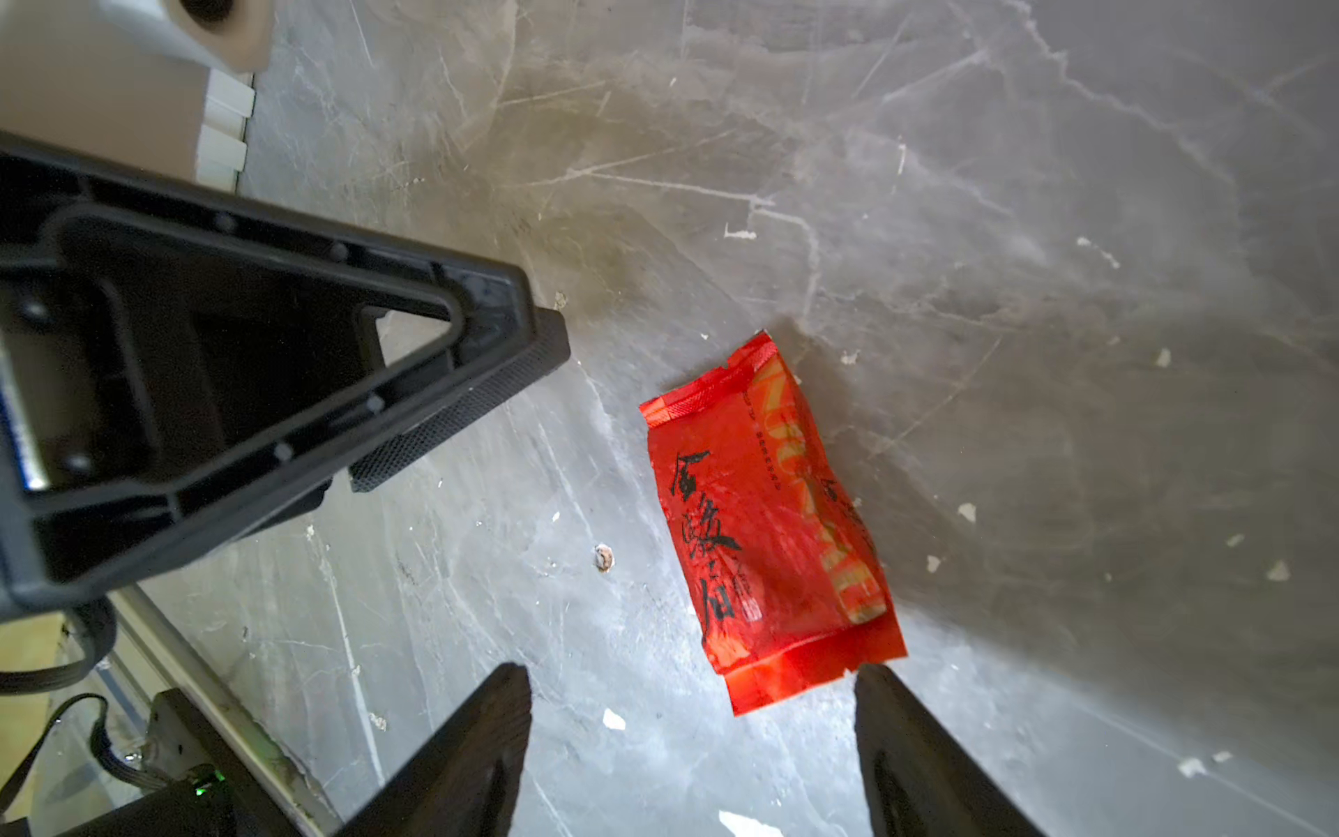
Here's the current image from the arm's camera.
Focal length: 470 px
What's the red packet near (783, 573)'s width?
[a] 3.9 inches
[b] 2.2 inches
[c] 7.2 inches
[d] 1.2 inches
[b] 2.2 inches
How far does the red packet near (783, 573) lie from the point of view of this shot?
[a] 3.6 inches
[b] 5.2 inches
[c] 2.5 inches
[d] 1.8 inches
[b] 5.2 inches
